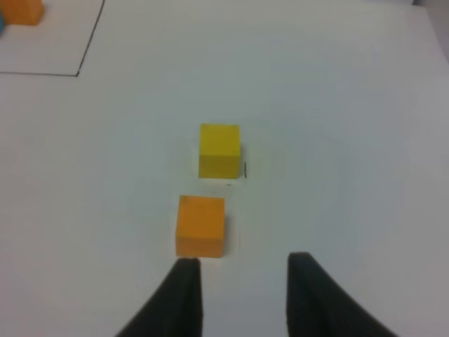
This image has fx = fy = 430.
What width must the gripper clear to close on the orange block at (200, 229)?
1.6 inches.
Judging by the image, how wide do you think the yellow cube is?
1.5 inches.
